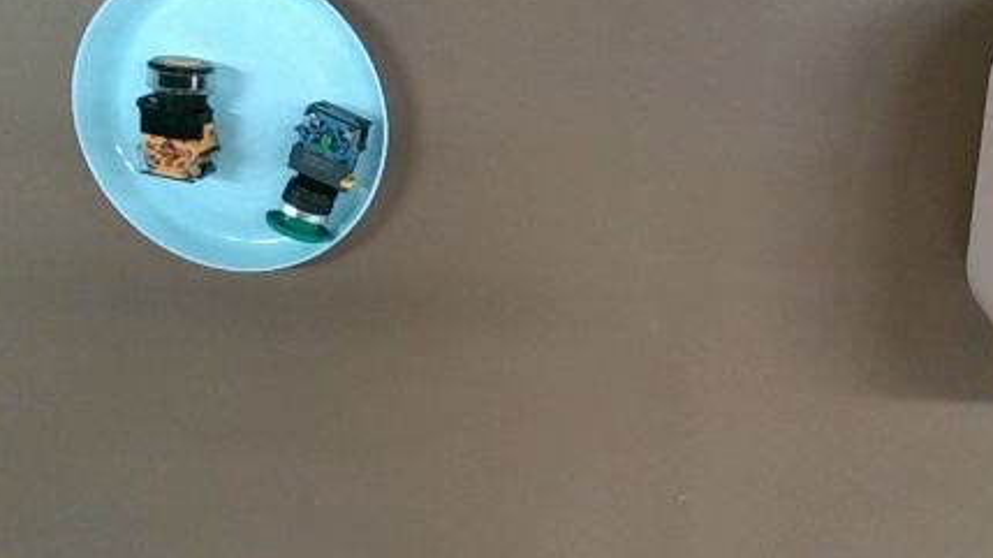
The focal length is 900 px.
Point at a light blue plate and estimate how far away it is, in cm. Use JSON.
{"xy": [283, 49], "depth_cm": 52.4}
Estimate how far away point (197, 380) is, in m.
0.588
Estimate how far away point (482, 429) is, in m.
0.593
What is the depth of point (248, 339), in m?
0.580
